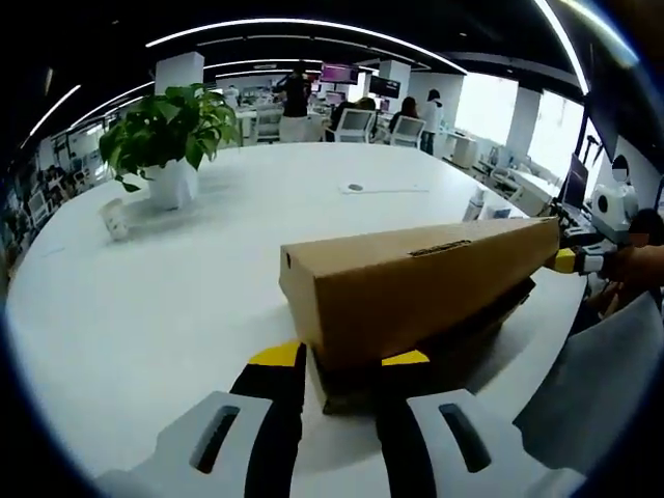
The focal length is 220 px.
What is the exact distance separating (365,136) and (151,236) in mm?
2792

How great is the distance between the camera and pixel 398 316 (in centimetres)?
8.8

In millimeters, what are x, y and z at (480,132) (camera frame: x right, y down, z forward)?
(3365, -2729, 3913)

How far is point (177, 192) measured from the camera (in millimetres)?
406

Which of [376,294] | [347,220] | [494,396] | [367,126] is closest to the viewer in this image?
[376,294]

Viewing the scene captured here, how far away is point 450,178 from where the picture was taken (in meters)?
0.787

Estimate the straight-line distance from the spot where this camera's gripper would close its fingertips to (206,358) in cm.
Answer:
17.8

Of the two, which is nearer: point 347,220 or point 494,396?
point 494,396

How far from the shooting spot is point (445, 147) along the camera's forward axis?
13.161 feet

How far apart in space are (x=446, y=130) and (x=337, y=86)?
8.056ft

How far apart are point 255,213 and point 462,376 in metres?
0.456

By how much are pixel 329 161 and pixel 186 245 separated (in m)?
0.576

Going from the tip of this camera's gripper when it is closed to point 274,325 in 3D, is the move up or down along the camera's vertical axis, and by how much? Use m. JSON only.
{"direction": "down", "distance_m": 0.043}

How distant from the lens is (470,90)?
12.286ft

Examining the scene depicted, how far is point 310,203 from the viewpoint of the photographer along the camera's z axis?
482 millimetres

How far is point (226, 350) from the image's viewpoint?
20.5 centimetres

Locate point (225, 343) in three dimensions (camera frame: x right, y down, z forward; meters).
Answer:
(-0.132, 0.112, 0.210)

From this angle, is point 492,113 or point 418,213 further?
point 492,113

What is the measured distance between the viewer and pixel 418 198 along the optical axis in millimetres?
571

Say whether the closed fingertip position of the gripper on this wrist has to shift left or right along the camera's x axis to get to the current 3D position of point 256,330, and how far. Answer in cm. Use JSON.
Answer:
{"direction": "left", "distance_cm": 9.6}

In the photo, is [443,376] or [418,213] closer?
[443,376]

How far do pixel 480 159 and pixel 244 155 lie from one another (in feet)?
16.052

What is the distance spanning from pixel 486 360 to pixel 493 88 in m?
5.994

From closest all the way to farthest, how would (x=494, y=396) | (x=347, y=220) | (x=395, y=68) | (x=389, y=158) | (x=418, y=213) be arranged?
(x=494, y=396) < (x=347, y=220) < (x=418, y=213) < (x=389, y=158) < (x=395, y=68)

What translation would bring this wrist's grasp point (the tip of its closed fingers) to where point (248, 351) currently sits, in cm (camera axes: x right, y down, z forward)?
(-9.9, 6.6, 8.5)

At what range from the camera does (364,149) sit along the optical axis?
95.8 cm

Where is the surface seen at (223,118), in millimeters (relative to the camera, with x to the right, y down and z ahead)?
(-272, -299, 396)
